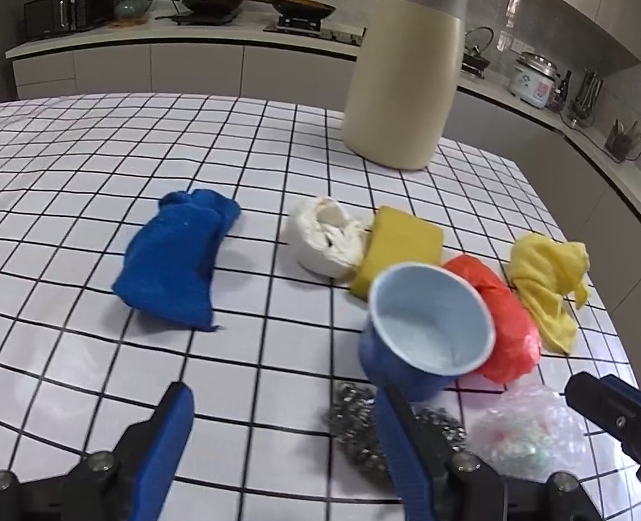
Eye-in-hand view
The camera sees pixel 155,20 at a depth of 58 inches.
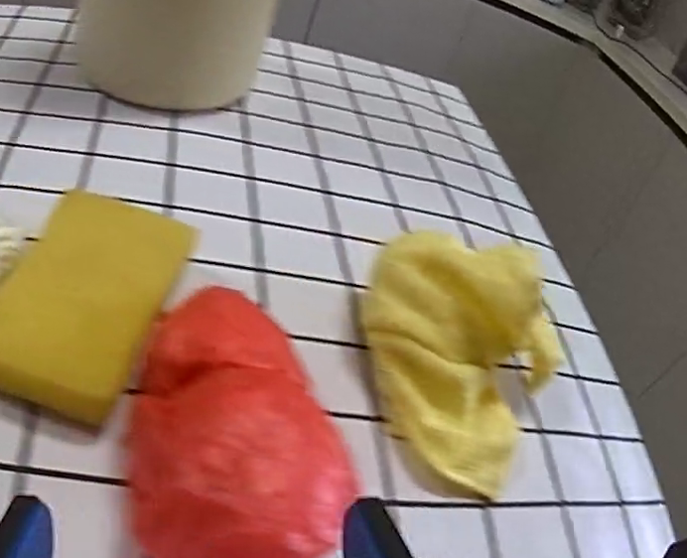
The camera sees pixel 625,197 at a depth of 62 inches.
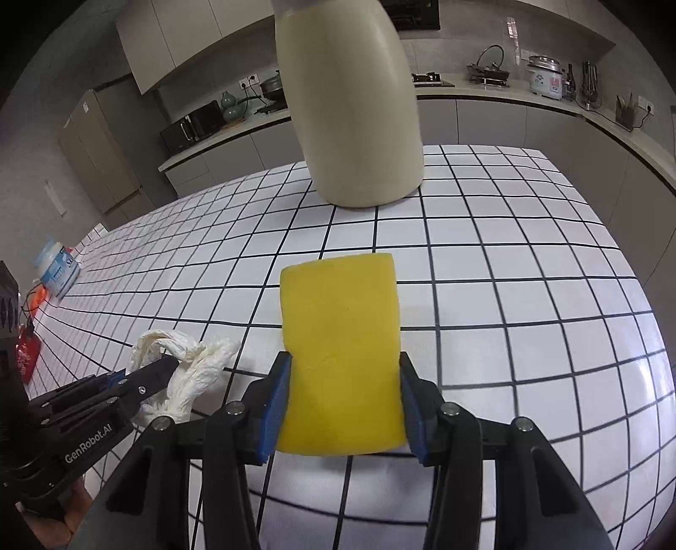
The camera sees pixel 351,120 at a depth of 7 inches.
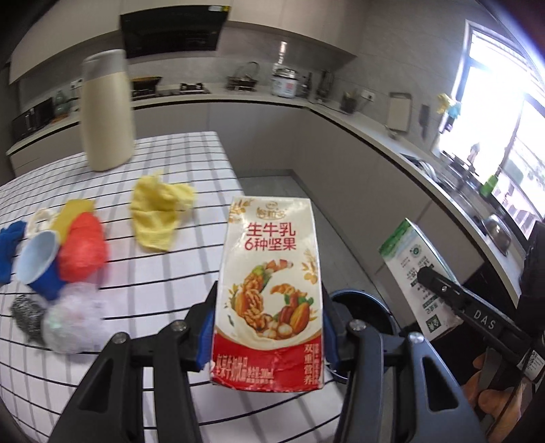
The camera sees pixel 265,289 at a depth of 4 inches.
